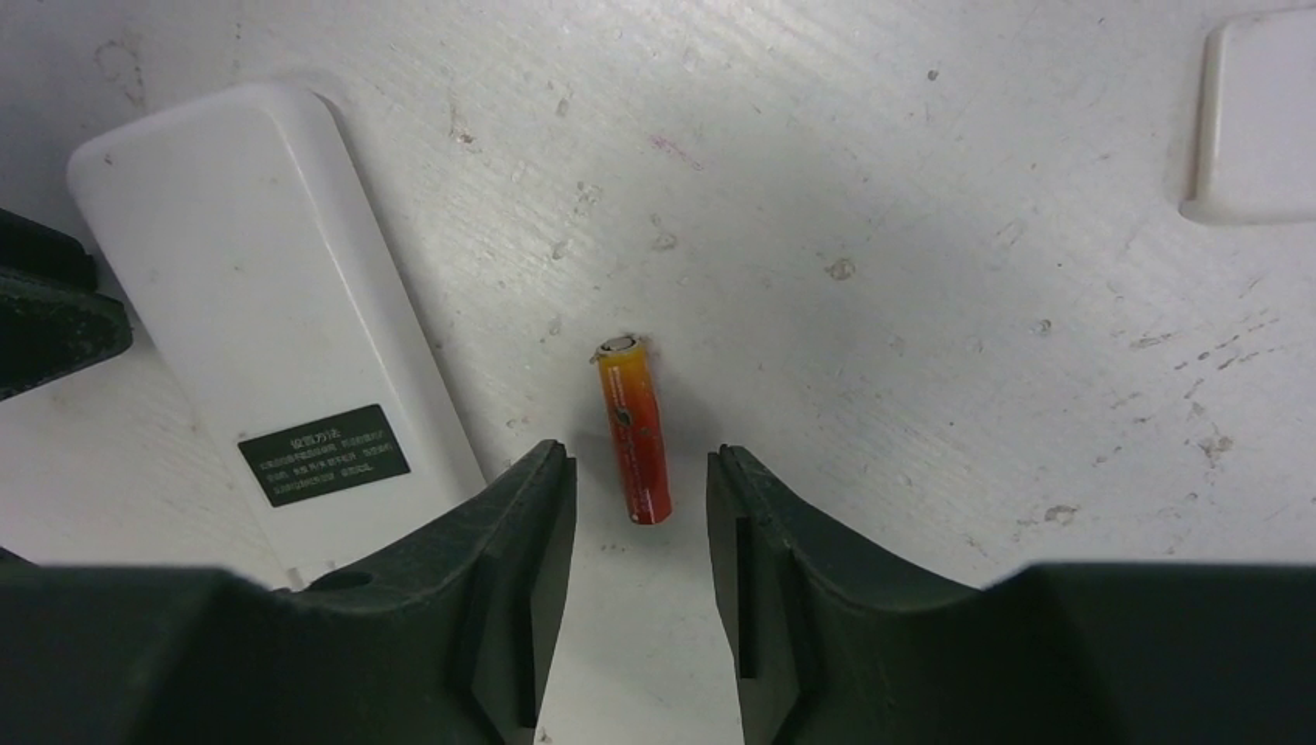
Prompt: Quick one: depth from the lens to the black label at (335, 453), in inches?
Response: Approximately 5.7 inches.

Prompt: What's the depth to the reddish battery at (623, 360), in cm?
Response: Roughly 14.2 centimeters from the viewpoint.

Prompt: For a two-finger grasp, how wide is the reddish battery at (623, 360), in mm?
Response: 11 millimeters or so.

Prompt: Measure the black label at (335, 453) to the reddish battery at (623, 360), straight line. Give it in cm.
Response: Looks like 6.6 centimeters.

